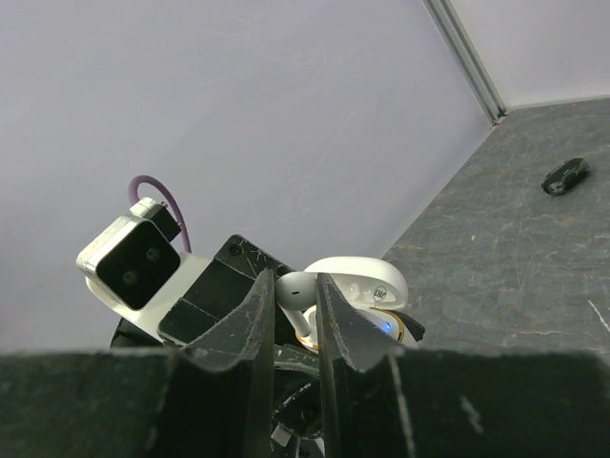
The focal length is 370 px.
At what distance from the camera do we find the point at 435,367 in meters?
0.033

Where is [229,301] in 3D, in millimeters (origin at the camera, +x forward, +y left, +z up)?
(209, 42, -41)

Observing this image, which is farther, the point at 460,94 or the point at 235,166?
the point at 460,94

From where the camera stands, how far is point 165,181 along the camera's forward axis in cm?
61.0

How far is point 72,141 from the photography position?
0.549 metres

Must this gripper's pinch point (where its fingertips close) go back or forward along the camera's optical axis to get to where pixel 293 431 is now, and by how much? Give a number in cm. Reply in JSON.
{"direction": "forward", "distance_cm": 4.1}

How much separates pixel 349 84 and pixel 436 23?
235mm

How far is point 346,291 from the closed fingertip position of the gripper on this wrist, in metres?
0.023

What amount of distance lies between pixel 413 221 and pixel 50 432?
0.749 metres

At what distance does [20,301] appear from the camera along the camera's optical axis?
56.1cm

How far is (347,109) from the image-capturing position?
28.01 inches

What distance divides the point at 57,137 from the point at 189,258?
0.449 meters

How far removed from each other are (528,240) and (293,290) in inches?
19.32

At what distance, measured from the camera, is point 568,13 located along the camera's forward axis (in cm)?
59.2

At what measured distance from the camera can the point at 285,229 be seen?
2.326 ft

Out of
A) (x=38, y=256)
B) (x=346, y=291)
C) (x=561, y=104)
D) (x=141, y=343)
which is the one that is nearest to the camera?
(x=346, y=291)

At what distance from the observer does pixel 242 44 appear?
0.618 metres

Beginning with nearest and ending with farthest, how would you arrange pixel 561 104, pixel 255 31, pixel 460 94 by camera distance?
pixel 255 31 < pixel 561 104 < pixel 460 94

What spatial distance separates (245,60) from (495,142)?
50.3 centimetres

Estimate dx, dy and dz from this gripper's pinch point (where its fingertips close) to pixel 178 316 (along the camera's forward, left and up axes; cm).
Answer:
(4.5, 6.3, -2.4)

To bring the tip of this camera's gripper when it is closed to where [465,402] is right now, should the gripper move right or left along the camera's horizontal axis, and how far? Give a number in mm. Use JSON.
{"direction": "right", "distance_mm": 16}

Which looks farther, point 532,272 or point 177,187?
point 177,187

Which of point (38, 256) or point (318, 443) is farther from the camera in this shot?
point (38, 256)

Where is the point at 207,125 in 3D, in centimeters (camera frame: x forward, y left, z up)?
(62.0, 16.0, 17.4)

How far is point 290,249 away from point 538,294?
0.415m

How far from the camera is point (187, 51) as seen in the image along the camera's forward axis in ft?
1.927

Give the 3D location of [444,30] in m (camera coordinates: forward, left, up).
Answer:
(0.749, -0.287, 0.405)
